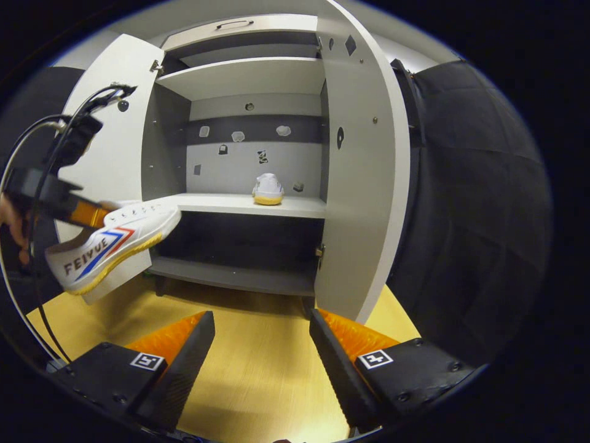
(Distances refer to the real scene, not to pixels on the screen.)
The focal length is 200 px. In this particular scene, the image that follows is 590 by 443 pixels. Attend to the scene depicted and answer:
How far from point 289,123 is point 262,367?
30.62 inches

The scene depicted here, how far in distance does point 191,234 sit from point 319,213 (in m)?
0.544

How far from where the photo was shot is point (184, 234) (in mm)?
645

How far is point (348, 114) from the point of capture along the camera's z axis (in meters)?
0.233

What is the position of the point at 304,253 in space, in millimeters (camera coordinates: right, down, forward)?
(33, 117, 635)

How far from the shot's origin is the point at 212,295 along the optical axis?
1.755ft

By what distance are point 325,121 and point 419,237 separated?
2.534 feet

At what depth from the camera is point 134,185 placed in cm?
35.6

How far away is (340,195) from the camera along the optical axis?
11.78 inches

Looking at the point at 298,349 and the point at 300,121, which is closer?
the point at 298,349

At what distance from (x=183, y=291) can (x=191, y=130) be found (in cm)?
66.0

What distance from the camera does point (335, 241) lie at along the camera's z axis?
31.4cm

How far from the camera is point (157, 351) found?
0.208 ft

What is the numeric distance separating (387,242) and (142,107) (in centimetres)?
61.0

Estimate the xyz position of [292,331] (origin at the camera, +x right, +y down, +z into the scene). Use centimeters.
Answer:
(0.5, 31.5, 42.8)

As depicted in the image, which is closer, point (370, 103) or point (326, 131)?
point (370, 103)

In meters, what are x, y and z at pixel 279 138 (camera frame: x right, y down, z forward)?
(-0.042, -0.317, 0.602)

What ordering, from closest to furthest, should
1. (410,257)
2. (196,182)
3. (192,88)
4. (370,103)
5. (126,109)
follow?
(370,103) < (126,109) < (192,88) < (196,182) < (410,257)

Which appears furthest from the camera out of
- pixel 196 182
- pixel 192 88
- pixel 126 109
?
pixel 196 182

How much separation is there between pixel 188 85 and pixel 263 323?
0.850 metres

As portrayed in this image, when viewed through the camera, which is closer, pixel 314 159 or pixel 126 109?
pixel 126 109

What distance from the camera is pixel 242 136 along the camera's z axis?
598 millimetres

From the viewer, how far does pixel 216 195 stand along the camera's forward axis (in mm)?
566
